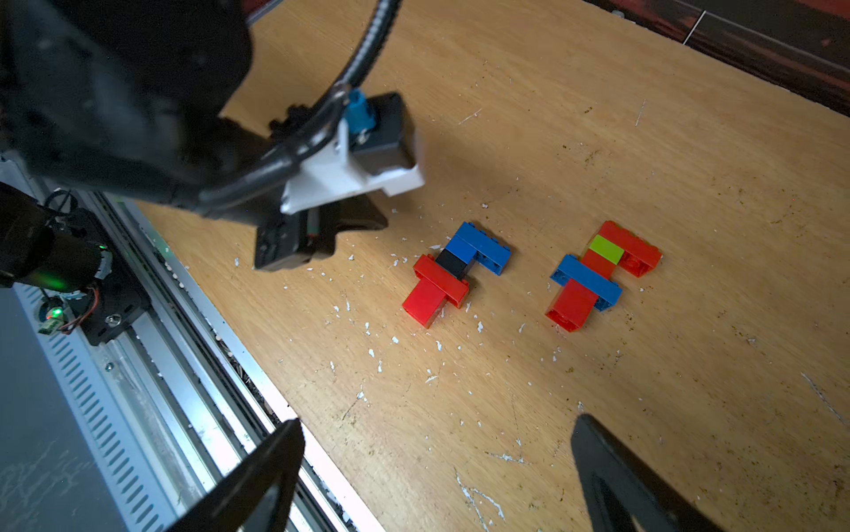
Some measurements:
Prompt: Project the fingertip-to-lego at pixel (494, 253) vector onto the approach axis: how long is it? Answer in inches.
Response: Approximately 9.2 in.

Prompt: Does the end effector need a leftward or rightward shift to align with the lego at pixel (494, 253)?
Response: Right.

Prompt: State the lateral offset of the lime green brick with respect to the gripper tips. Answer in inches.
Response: Looks like 7.2 in right.

